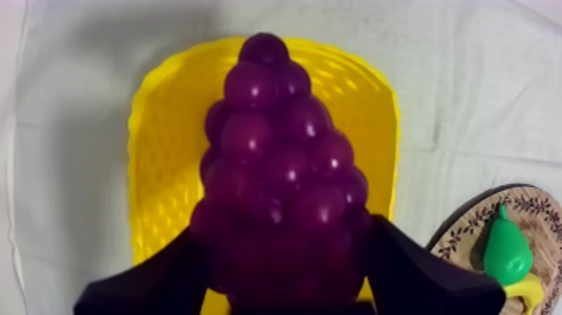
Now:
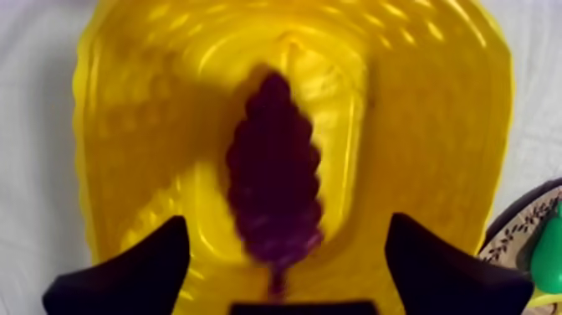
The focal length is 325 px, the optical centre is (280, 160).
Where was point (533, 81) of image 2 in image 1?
[460, 109]
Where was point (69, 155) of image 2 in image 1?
[102, 183]
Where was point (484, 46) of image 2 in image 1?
[378, 91]
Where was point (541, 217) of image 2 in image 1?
[485, 220]
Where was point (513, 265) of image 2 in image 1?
[468, 265]
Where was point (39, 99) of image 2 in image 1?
[79, 139]
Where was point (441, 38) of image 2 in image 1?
[355, 88]
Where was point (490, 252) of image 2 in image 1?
[440, 252]
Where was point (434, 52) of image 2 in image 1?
[354, 97]
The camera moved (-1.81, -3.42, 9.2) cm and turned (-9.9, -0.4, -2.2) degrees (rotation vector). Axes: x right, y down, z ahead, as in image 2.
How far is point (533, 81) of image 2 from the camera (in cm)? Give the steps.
In image 1: (460, 109)
Lens distortion: too large to triangulate
Depth by eye ≈ 22.4 cm
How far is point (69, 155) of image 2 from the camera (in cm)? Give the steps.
In image 1: (102, 183)
Lens distortion: too large to triangulate
Depth by eye ≈ 23.4 cm
